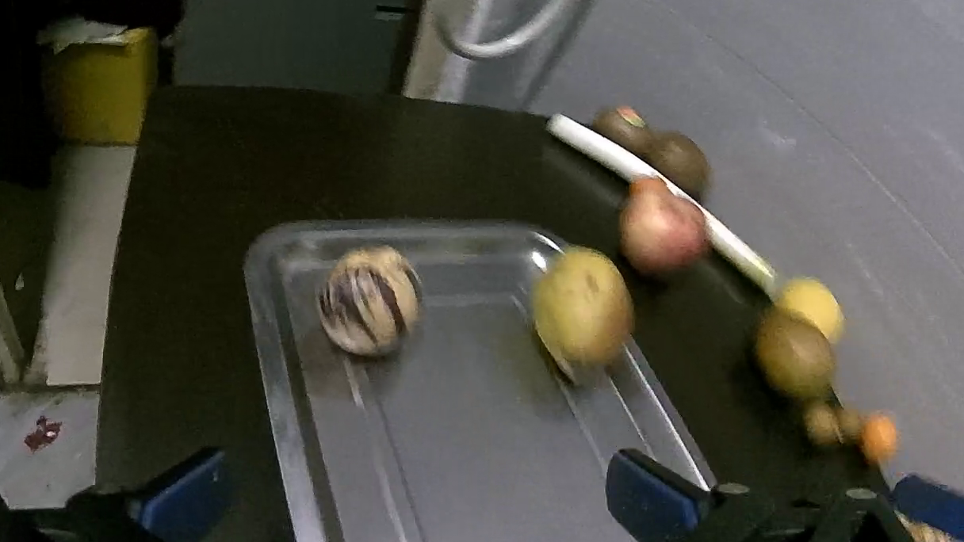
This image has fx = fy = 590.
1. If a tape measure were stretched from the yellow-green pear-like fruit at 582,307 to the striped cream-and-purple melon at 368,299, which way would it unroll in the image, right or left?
left
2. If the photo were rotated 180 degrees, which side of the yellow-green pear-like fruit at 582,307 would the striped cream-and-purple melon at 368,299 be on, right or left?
right
